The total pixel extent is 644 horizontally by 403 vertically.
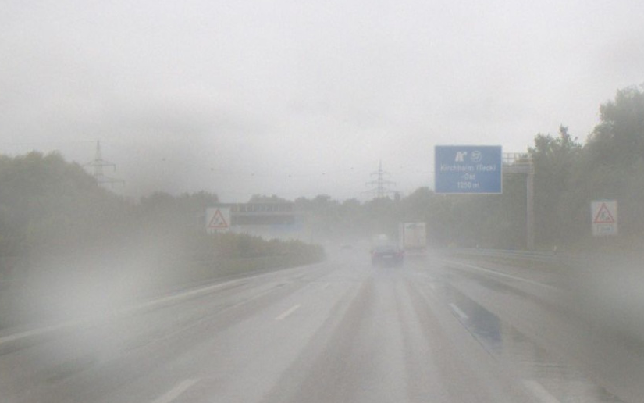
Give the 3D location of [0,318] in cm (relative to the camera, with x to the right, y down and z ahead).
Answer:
(-567, 197, 2284)

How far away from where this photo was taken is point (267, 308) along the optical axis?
64679 millimetres

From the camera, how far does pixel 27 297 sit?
81.4 feet

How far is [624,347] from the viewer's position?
5865cm

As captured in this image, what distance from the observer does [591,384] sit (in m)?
58.8

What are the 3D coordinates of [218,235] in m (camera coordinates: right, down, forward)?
(-5.25, 1.66, 64.63)

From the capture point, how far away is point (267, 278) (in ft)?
212

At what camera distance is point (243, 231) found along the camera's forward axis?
64791 mm

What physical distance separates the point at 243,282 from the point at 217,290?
4.38 ft

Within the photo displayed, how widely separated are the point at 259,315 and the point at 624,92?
832 inches

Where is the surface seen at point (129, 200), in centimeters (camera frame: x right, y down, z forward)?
(-962, -4, 6420)

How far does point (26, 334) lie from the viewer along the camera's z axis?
20860 millimetres

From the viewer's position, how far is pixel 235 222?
64.6 m

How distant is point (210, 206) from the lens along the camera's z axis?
212 feet
